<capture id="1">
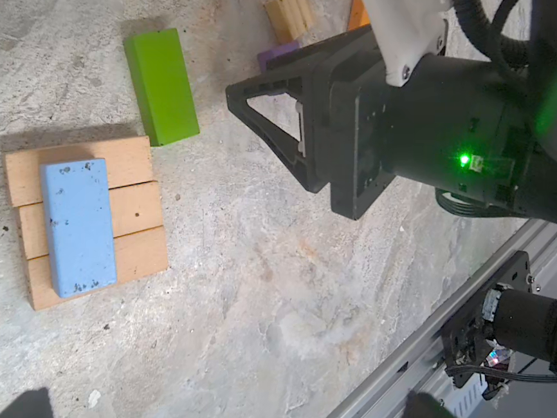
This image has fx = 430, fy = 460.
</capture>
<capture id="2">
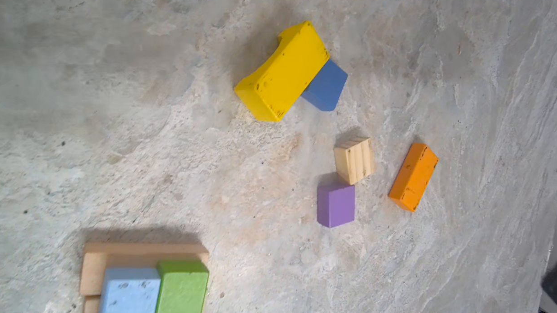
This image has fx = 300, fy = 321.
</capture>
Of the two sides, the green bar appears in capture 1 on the left.
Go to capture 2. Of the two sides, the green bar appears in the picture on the left.
